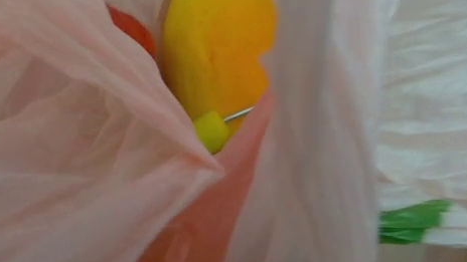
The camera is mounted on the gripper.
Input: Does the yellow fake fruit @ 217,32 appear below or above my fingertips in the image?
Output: above
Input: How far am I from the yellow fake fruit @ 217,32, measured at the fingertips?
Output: 106 millimeters
